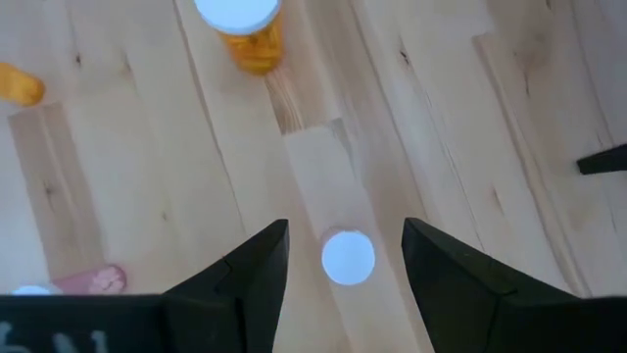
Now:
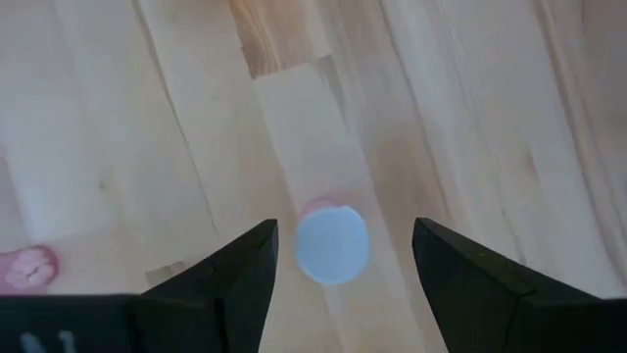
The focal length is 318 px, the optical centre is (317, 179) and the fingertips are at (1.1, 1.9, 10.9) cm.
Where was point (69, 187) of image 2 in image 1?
[138, 218]
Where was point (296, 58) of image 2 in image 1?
[314, 120]
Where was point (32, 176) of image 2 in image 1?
[111, 210]
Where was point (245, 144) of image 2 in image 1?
[276, 185]
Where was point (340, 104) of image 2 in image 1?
[349, 155]
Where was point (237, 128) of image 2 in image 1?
[270, 173]
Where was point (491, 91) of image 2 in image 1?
[462, 143]
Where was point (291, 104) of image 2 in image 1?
[311, 154]
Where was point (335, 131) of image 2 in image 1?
[344, 174]
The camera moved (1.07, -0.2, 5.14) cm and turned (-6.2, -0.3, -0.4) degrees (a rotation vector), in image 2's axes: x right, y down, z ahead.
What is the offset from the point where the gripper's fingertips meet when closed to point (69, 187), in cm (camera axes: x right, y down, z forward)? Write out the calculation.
Match in image 1: (138, 218)
Lens distortion: small
Without the rotation = (138, 218) rotated by (6.2, 0.3, 0.4) degrees = (141, 182)
Disparity in x = 141 - 69 = 72 px
Pixels from centre = 141 - 317 = -176 px
Depth = (focal length * move right - pixels from centre * move ahead) / disparity = (318 * 1.07 - (-176) * 5.14) / 72 = (340.26 - (-904.64)) / 72 = 1244.9 / 72 = 17.3 cm
Right of the camera ~ -13.7 cm
Down from the camera ~ 0.4 cm
Offset = (right, down, depth) - fingertips = (-13.7, 0.4, 17.3) - (1.1, 1.9, 10.9) = (-14.8, -1.5, 6.4) cm
Between the fingers? no
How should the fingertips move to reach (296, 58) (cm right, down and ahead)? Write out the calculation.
Match in image 1: (314, 120)
Lens distortion: small
Without the rotation = (314, 120) rotated by (6.2, 0.3, 0.4) degrees = (316, 84)
Disparity in y = 84 - 58 = 26 px
Pixels from centre = 84 - 179 = -95 px
Depth = (focal length * move down - pixels from centre * move ahead) / disparity = (318 * (-0.2) - (-95) * 5.14) / 26 = (-63.6 - (-488.3)) / 26 = 424.7 / 26 = 16.3 cm
Right of the camera = (x - centre x) * depth / focal length = (296 - 317) * 16.3 / 318 = -1.1 cm
Down from the camera = (y - centre y) * depth / focal length = (58 - 179) * 16.3 / 318 = -6.2 cm
Offset = (right, down, depth) - fingertips = (-1.1, -6.2, 16.3) - (1.1, 1.9, 10.9) = (-2.2, -8.1, 5.4) cm
Between the fingers? no
